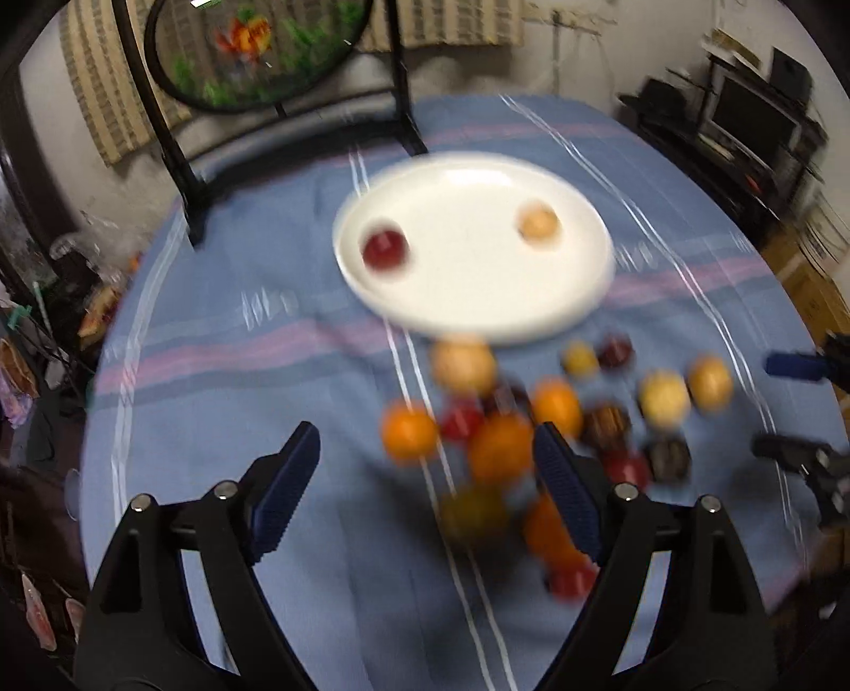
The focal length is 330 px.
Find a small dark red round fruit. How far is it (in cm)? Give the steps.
Position in the image: (385, 250)
Edge pixels: (362, 253), (407, 243)
Apparent size = √((407 - 362)² + (253 - 243)²) = 46 px
Real size ≈ 3.8 cm
Distance = focal length · real size / apparent size = 330 · 3.8 / 46 = 27.3 cm
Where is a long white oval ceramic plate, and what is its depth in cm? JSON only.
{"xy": [470, 277], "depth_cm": 27.7}
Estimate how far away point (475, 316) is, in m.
0.254
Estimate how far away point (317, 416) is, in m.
0.224
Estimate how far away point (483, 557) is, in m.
0.165
